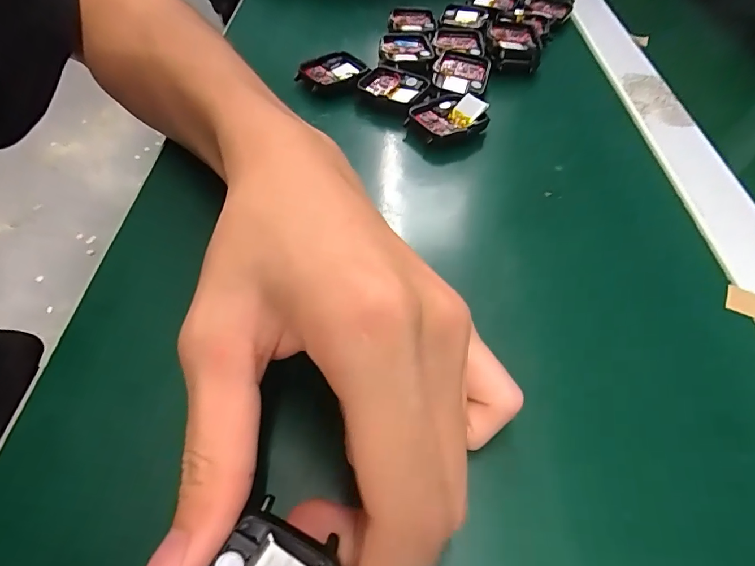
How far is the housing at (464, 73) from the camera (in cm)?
30.0
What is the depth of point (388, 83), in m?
0.282
